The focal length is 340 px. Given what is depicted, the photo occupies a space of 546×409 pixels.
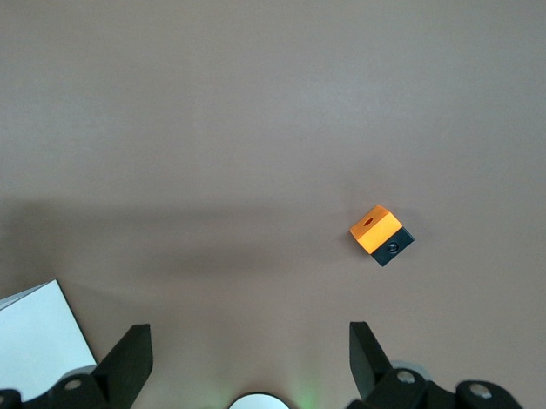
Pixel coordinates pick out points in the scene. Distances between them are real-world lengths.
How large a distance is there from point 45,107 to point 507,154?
0.841m

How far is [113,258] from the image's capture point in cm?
66.0

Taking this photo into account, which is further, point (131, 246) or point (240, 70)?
point (131, 246)

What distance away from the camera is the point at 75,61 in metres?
0.597

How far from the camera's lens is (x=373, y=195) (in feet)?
2.032

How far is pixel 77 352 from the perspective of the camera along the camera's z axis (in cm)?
65.4

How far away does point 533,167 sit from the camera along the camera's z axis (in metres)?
0.598

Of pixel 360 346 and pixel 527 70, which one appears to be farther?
pixel 527 70

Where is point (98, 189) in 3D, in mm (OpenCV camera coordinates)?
(-331, -29, 637)

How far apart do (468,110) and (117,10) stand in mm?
637

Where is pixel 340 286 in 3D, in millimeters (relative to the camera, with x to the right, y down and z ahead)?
(132, 159, 653)

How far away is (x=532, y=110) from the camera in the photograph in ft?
1.907

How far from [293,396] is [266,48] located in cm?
68.5

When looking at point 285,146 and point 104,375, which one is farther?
point 285,146

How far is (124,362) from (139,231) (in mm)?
564

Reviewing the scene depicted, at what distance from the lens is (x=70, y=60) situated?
0.597m

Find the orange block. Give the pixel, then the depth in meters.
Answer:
(376, 228), 0.556 meters

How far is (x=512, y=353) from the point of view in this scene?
0.664 m
